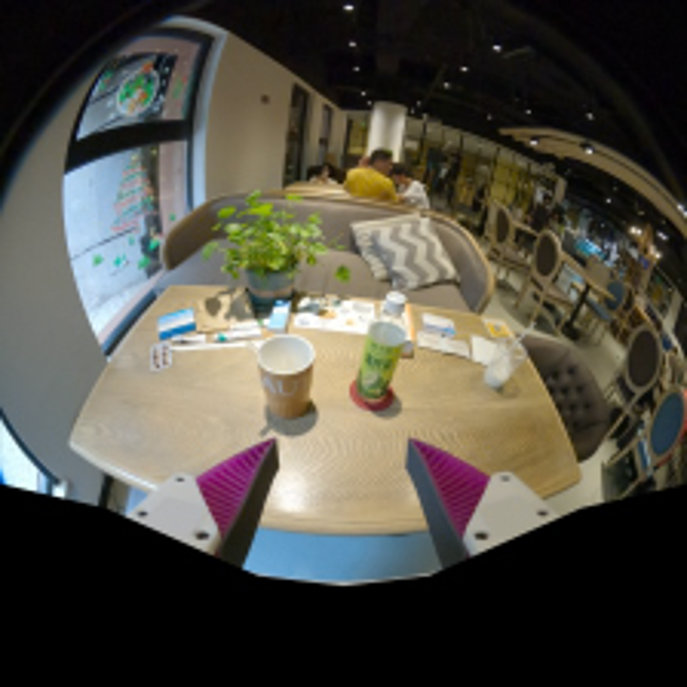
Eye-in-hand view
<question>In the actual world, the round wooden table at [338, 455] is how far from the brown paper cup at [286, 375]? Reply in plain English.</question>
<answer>Roughly 6.4 inches.</answer>
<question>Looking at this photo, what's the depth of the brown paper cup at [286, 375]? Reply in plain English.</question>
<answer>The camera is 14.7 inches from the brown paper cup at [286, 375].</answer>
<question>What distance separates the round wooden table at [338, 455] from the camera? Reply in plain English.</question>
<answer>It's 16.4 inches away.</answer>
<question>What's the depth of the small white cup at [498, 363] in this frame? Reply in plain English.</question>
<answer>Its depth is about 21.3 inches.</answer>
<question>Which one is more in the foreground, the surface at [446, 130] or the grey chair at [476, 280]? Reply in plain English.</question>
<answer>The grey chair at [476, 280], I think.</answer>
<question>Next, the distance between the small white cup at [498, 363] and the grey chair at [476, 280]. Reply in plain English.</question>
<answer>The distance is about 34.7 inches.</answer>
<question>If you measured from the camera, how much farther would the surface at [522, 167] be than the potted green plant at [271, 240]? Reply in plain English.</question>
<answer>About 141.3 inches further away.</answer>
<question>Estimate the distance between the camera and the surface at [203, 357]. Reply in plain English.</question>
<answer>I'd estimate 21.2 inches.</answer>
